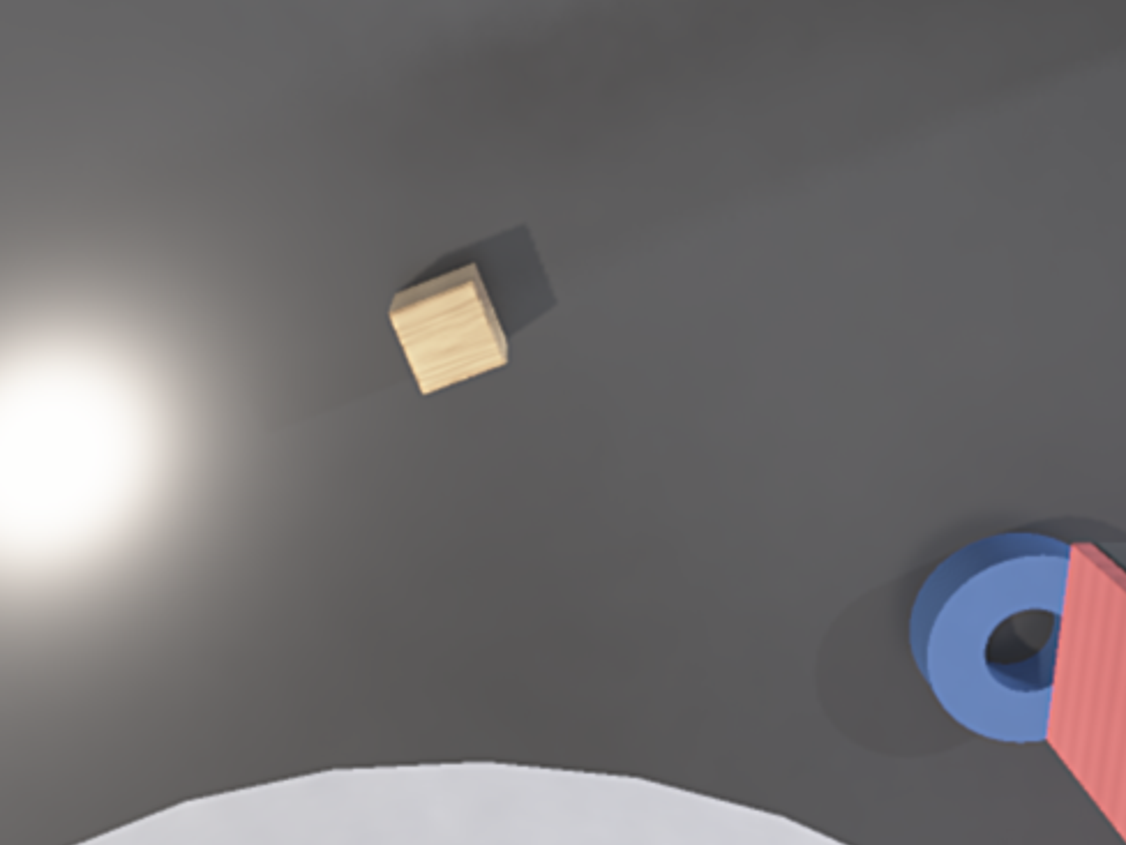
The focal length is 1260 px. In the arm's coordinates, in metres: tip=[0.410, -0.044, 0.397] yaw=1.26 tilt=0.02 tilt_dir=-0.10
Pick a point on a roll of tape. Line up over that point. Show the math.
Roll of tape: pixel (967, 619)
Going straight down, the gripper lands at: (490, 184)
Error right in the image ≈ 0.167 m
Error up in the image ≈ -0.145 m
Image right, in the arm's axes = (cos(yaw), sin(yaw)) = (cos(1.26), sin(1.26)) = (0.306, 0.952)
Image up, in the arm's axes = (-sin(yaw), cos(yaw)) = (-0.952, 0.306)
Move = error right · image right + error up · image up = 0.167 · (0.306, 0.952) + (-0.145) · (-0.952, 0.306) = (0.189, 0.115) m
New position = tip + move = (0.410, -0.044) + (0.189, 0.115) = (0.599, 0.071) m
Distance to move = √(0.189² + 0.115²) = 0.221 m
Lined up before the move (within 0.02 m)? 0.221 ≥ 0.02, so no
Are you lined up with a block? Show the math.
Block: pixel (448, 328)
Going straight down, the gripper lands at: (490, 184)
Error right in the image ≈ -0.012 m
Error up in the image ≈ -0.043 m
Image right, in the arm's axes = (cos(yaw), sin(yaw)) = (cos(1.26), sin(1.26)) = (0.306, 0.952)
Image up, in the arm's axes = (-sin(yaw), cos(yaw)) = (-0.952, 0.306)
Move = error right · image right + error up · image up = -0.012 · (0.306, 0.952) + (-0.043) · (-0.952, 0.306) = (0.037, -0.025) m
New position = tip + move = (0.410, -0.044) + (0.037, -0.025) = (0.447, -0.069) m
Distance to move = √(0.037² + (-0.025)²) = 0.045 m
Lined up (within 0.02 m)? 0.045 ≥ 0.02, so no
